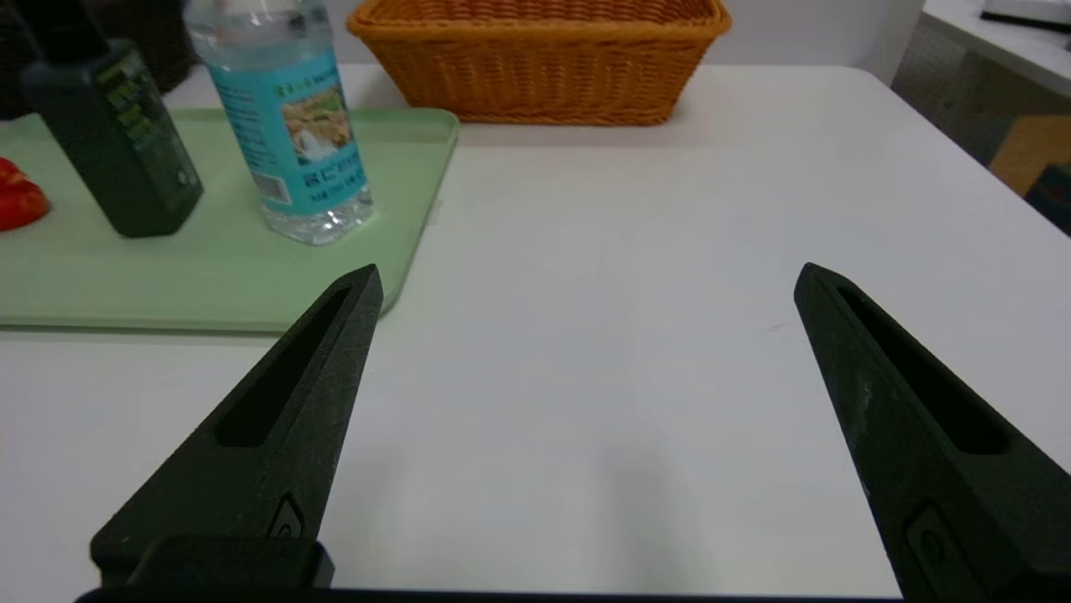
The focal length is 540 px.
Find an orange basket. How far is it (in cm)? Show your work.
Position in the image: (540, 63)
Edge pixels: (379, 63), (699, 63)
Span in the image = 699 - 379 = 320 px
Actual span ~ 24.8 cm
Depth = focal length * actual span / span in the image = 540 * 24.8 / 320 = 41.9 cm
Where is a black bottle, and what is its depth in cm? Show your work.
Position in the image: (113, 134)
Edge pixels: (54, 138), (154, 85)
Span in the image = sqrt((154 - 54)**2 + (138 - 85)**2) = 113 px
Actual span ~ 6.5 cm
Depth = focal length * actual span / span in the image = 540 * 6.5 / 113 = 31.1 cm
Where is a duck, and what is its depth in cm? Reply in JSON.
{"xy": [17, 196], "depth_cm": 34.3}
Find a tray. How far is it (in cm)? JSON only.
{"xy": [209, 286], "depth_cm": 30.3}
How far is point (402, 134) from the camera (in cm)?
44.3
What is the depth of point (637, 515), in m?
0.20
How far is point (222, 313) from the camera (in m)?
0.29
